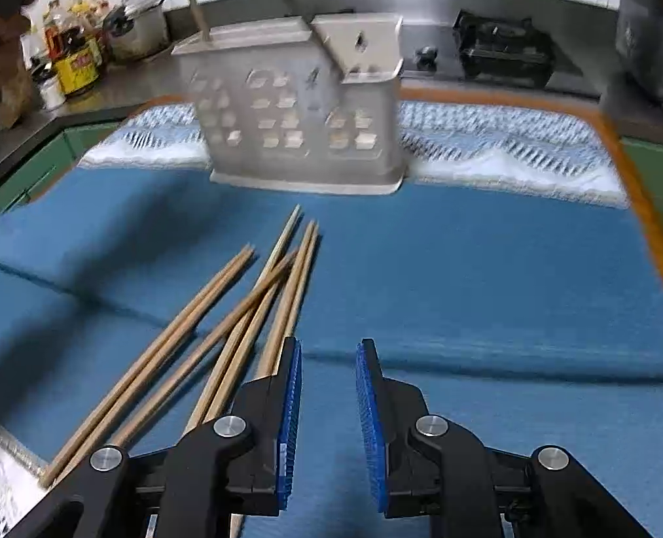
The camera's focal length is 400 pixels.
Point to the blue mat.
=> (x=489, y=276)
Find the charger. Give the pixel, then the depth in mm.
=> No charger in view
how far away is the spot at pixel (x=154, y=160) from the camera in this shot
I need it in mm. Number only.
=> 443
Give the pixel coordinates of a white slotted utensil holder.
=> (x=302, y=106)
